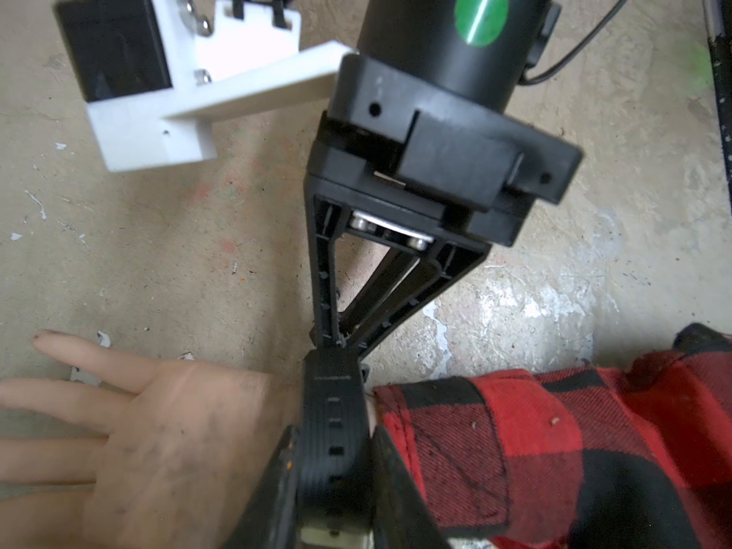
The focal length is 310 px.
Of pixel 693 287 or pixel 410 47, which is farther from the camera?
pixel 693 287

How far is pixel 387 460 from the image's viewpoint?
0.080 meters

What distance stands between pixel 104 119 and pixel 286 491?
11.3 cm

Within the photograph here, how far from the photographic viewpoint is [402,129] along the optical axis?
0.246 ft

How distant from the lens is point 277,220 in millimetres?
209

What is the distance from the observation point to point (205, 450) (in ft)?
0.401

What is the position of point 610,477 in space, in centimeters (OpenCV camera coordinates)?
(9.0, 7.0, 12.4)

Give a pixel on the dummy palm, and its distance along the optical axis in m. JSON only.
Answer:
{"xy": [187, 428], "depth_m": 0.125}

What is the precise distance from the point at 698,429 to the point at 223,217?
25.3 cm

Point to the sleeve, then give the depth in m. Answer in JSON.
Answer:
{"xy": [568, 452], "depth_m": 0.124}

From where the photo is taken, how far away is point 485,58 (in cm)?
8.9

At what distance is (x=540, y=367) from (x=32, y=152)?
1.268 ft

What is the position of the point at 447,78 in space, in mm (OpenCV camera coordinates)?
(23, -53, 90)

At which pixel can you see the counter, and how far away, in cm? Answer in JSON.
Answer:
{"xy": [92, 238], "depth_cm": 19.8}

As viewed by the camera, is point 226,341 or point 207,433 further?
point 226,341

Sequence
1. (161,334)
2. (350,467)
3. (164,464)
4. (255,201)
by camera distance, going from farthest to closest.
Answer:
(255,201)
(161,334)
(164,464)
(350,467)

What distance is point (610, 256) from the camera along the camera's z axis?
0.215 metres

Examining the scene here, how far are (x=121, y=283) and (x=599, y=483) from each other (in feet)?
0.872

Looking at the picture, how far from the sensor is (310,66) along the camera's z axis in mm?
84

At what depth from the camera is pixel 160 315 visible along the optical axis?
0.611 ft
